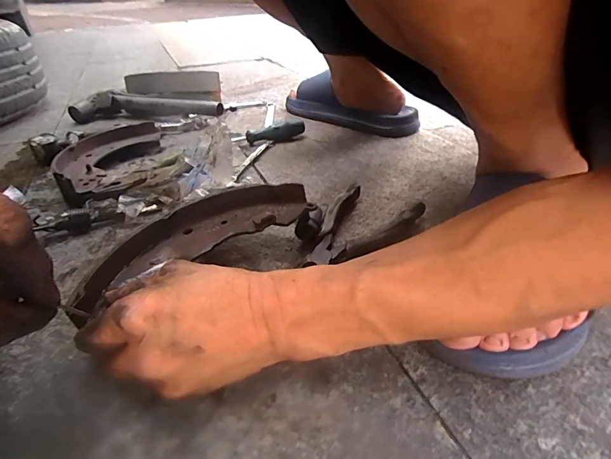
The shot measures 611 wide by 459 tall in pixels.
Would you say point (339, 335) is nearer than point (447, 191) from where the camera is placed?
Yes

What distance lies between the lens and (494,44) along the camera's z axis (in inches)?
7.69

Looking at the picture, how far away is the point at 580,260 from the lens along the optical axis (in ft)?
0.61

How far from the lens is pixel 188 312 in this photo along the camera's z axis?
20.5 cm

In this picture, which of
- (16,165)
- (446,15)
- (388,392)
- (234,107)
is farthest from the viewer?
(234,107)

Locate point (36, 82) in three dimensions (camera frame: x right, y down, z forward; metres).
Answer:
(-0.593, -0.323, 0.816)

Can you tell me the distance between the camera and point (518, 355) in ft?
0.76

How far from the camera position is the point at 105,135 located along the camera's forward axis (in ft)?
1.89

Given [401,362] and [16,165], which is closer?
[401,362]

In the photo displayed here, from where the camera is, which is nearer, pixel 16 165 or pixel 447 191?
pixel 447 191

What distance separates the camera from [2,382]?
255 millimetres

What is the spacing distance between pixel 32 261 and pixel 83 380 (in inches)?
4.20

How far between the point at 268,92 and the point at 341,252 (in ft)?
2.23

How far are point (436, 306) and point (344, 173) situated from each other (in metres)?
0.33

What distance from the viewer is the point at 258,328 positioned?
221 mm

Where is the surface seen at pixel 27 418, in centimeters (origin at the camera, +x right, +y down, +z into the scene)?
(-17.5, 11.9, 23.4)

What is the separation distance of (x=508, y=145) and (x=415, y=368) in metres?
0.18

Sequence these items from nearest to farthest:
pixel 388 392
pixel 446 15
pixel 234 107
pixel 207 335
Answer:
1. pixel 446 15
2. pixel 207 335
3. pixel 388 392
4. pixel 234 107

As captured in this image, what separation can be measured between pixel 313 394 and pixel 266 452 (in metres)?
0.04

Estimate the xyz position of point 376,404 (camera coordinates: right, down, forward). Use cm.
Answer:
(4.5, 11.0, 23.2)

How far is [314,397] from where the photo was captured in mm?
237

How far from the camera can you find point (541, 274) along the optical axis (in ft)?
0.63

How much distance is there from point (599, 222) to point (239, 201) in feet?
0.92
